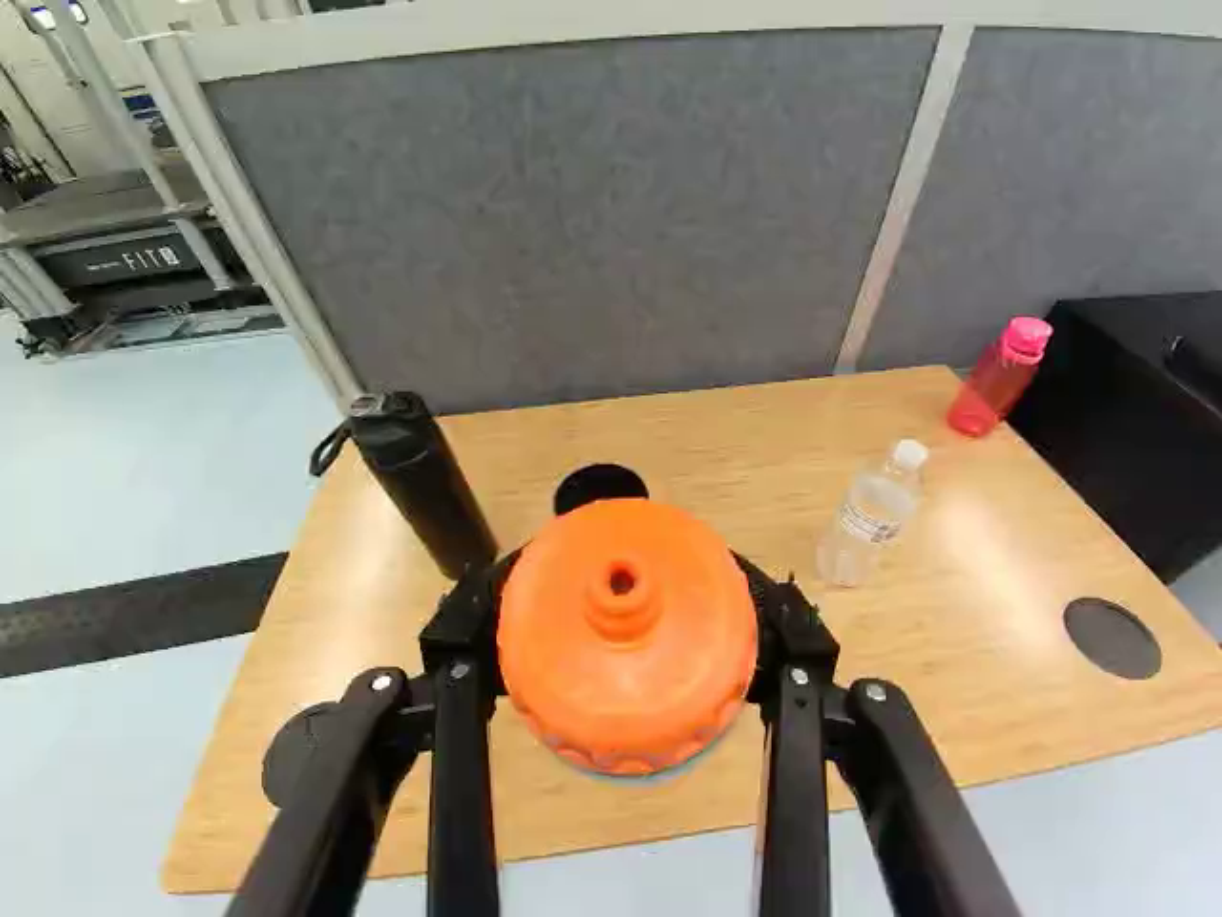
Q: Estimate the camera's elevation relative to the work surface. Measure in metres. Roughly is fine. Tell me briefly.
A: The camera is at 0.49 meters.
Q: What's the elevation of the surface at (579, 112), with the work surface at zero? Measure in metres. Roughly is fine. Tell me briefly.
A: It's 0.40 meters up.
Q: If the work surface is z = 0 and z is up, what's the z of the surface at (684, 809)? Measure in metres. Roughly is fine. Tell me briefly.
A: It's 0.00 meters up.
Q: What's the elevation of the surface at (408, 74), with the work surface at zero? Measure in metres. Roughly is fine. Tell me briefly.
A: Its height is 0.44 meters.
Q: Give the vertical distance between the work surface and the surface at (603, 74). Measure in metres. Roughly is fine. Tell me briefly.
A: It's 0.43 meters up.
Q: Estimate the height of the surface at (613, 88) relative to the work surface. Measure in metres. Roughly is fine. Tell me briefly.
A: Its height is 0.42 meters.
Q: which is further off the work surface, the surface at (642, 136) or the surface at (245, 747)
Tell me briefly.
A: The surface at (642, 136) is higher.
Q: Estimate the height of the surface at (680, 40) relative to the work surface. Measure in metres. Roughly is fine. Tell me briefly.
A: Its height is 0.45 meters.
